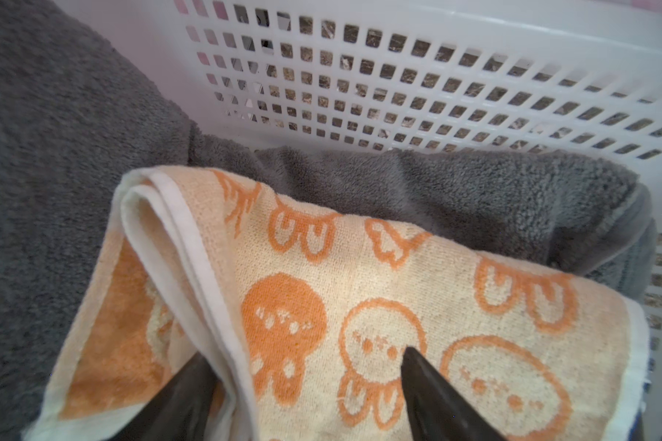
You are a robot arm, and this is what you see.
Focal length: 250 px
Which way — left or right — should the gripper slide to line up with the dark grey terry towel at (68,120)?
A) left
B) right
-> A
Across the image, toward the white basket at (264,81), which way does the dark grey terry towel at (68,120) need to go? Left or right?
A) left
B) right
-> B
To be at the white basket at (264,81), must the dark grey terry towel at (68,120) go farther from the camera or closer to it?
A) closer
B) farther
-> B
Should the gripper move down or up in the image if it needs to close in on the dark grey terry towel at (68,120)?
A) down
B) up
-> B
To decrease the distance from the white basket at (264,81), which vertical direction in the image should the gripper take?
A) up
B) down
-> A
